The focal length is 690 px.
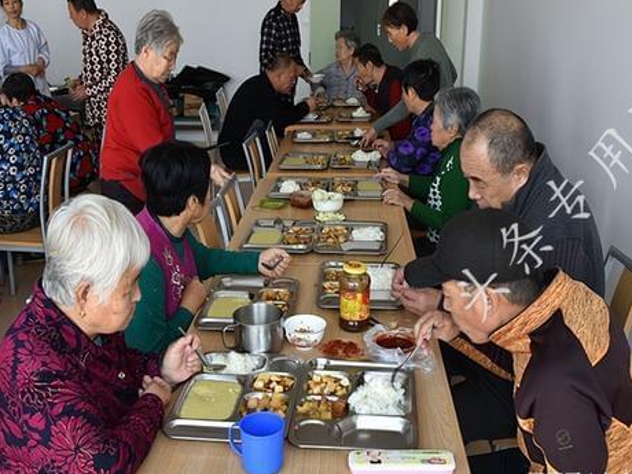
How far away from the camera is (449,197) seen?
8.60 feet

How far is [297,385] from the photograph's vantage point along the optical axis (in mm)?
1471

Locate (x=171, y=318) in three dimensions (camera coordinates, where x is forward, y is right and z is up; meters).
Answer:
(1.83, -0.38, -0.21)

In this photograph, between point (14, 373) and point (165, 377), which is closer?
point (14, 373)

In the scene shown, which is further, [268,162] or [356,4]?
[356,4]

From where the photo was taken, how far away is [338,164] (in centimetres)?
349

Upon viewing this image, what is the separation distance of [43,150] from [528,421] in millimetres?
3068

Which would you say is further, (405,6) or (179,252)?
(405,6)

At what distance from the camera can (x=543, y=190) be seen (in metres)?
1.90

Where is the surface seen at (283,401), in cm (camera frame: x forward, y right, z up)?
(141, -7, -33)

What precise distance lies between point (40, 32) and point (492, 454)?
5621 millimetres

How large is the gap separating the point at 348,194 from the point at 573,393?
6.01ft

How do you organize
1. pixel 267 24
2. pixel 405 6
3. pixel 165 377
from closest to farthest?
pixel 165 377 < pixel 405 6 < pixel 267 24

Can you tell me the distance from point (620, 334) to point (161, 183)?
1.11 m

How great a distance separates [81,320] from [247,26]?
19.2 feet

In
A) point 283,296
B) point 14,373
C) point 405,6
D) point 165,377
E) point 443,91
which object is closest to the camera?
point 14,373

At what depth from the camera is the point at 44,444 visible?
1.15 m

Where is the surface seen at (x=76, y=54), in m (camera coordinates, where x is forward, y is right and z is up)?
(6.75, -2.36, 1.80)

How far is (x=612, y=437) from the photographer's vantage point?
126 centimetres

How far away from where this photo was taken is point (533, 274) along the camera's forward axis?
126cm

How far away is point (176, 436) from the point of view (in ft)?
4.29

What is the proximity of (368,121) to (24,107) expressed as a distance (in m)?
2.17

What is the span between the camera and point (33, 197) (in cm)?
330
